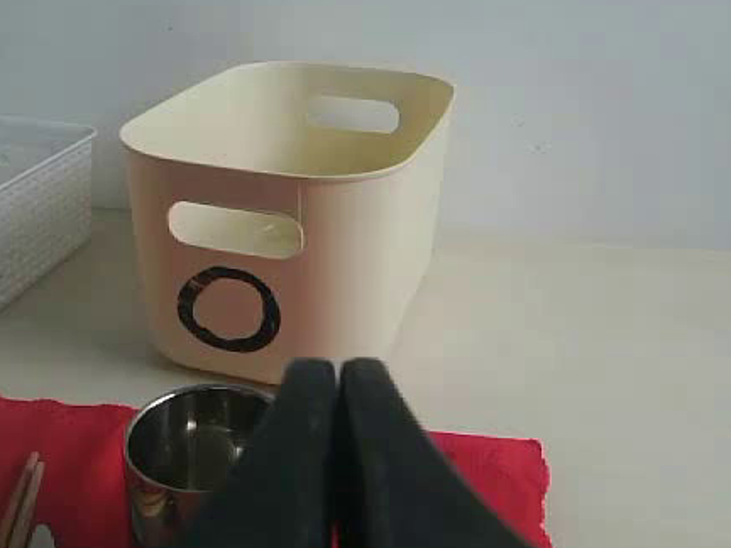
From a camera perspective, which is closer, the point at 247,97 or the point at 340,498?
the point at 340,498

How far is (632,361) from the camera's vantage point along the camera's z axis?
55.1cm

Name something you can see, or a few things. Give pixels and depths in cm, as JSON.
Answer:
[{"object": "steel cup", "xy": [186, 457], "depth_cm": 36.9}, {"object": "cream bin", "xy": [286, 212], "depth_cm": 44.3}]

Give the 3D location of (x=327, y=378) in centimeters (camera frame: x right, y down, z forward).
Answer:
(-0.5, 1.3, 10.9)

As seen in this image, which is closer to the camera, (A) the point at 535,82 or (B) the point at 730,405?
(B) the point at 730,405

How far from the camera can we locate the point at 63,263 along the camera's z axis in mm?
621

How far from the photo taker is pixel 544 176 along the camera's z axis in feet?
2.245

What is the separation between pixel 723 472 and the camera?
46.6 cm

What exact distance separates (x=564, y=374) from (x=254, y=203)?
0.224m

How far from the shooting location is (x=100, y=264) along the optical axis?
2.035 feet

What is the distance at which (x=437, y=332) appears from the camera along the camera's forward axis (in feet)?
1.851

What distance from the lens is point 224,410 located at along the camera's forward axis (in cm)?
36.4

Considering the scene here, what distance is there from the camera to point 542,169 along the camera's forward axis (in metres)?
0.682

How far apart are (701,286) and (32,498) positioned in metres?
0.486

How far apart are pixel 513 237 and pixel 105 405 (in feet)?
1.221

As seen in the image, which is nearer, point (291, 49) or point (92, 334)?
point (92, 334)

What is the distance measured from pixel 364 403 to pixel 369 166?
578mm

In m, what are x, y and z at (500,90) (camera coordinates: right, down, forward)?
(0.106, -0.145, 0.653)
